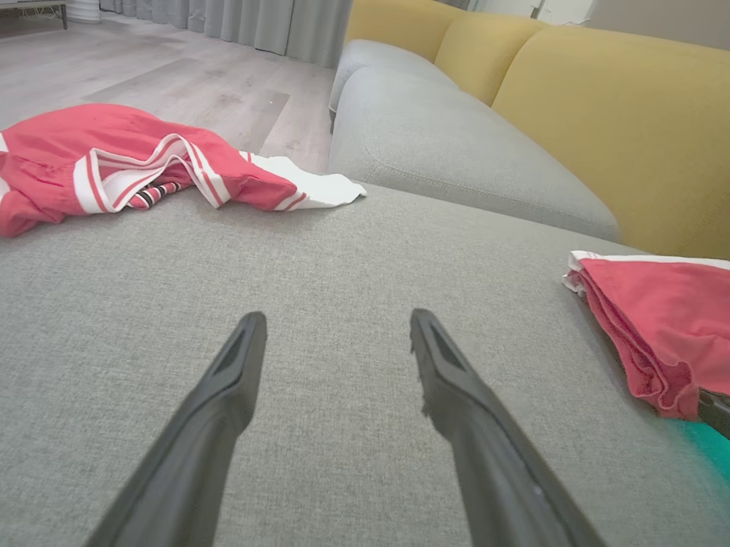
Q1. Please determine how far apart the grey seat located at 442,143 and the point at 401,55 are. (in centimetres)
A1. about 168.2 cm

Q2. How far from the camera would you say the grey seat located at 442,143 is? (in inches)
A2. about 29.7 in

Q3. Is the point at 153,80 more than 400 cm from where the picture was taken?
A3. no

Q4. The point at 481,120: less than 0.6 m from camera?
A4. no

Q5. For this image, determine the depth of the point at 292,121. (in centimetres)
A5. about 185.5 cm

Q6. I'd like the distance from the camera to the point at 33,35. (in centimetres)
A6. about 192.1 cm

